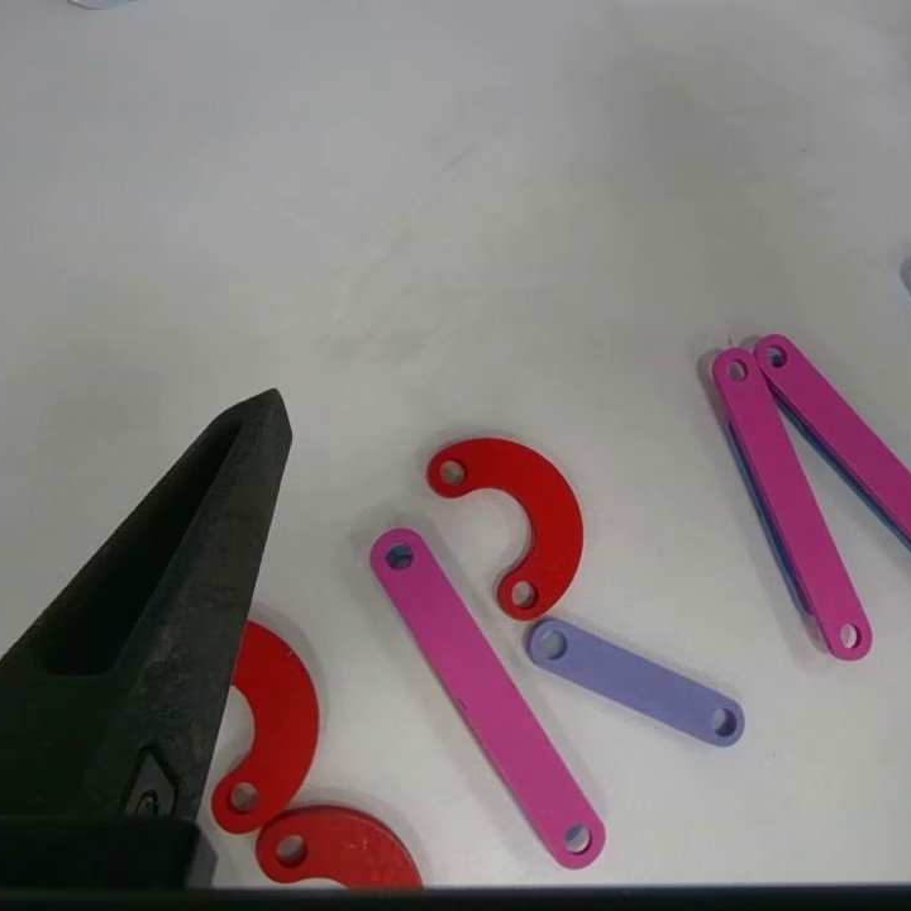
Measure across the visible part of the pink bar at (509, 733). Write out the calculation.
Actual span: about 13.0 cm
Endpoints: (383, 533), (590, 862)
Apparent span = sqrt((590 - 383)^2 + (862 - 533)^2) = 389 px
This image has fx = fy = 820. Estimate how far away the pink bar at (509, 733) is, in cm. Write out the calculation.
Depth = focal length * actual span / apparent span = 820 * 13.0 / 389 = 27.4 cm
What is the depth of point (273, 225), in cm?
30.3
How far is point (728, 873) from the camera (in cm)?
29.1
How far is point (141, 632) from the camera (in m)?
0.080
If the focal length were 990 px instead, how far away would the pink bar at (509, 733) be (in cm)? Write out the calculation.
Depth = focal length * actual span / apparent span = 990 * 13.0 / 389 = 33.1 cm
